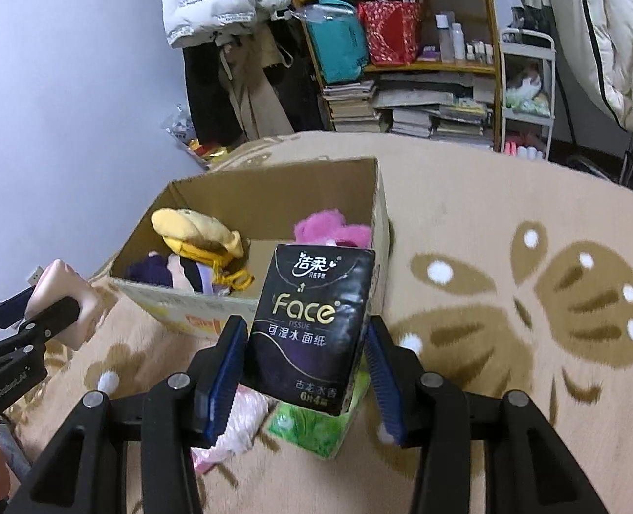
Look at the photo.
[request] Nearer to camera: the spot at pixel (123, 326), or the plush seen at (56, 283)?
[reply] plush seen at (56, 283)
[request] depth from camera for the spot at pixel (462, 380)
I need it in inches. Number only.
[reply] 8.5
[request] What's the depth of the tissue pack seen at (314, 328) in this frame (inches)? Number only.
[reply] 4.2
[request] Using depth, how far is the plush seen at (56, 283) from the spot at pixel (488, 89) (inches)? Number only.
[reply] 47.9
